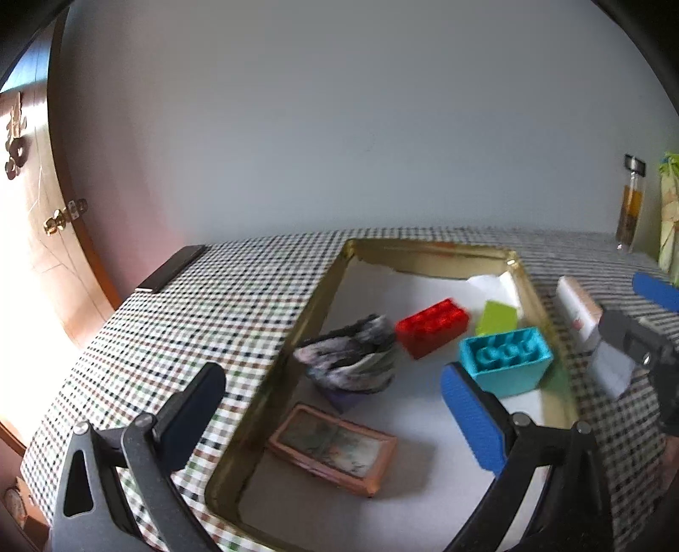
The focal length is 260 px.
Query: Tell me the distance from the viewpoint to the red studded plastic brick. Report lengths in cm. Round it. Say it as you would aloud.
Result: nineteen centimetres
Query: Tell me how far into the scene the spot at (316, 115) sits, measured from the camera. Report lengths in cm. Round it. Say it as you would aloud.
Result: thirty-five centimetres
Query: What's the z-distance of the spot at (455, 196) from the camera? Report lengths in cm. Round it. Say it as you would aloud.
Result: thirty-nine centimetres
Query: Find the turquoise hollow plastic brick and give the pixel.
Result: (505, 361)
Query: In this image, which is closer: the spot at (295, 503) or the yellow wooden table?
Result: not visible
Query: From this vantage point, how far off is the pink-framed flat rectangular case? Report lengths in cm. Round it. Say it as you would aloud.
Result: twelve centimetres
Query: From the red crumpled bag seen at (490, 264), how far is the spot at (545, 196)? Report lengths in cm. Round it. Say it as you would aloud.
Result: not in the image
